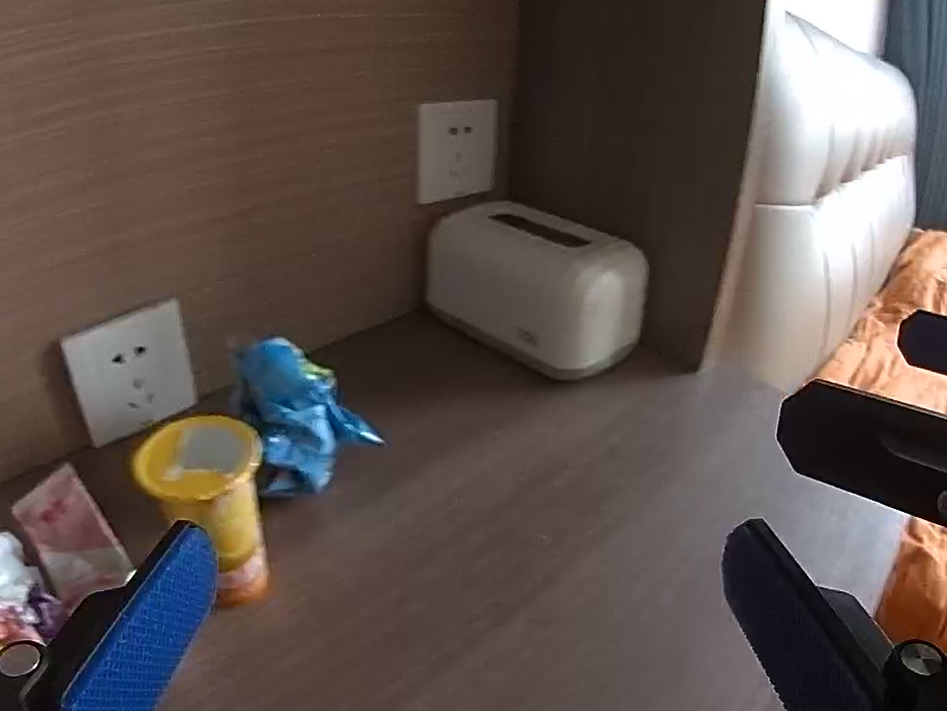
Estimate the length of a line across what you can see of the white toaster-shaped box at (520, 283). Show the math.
Real size: about 18.3 cm
Endpoints: (429, 250), (640, 328)
Size in the image = sqrt((640 - 429)^2 + (328 - 250)^2) = 225 px
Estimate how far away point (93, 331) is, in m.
0.344
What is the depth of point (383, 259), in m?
0.506
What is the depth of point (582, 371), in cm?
46.3
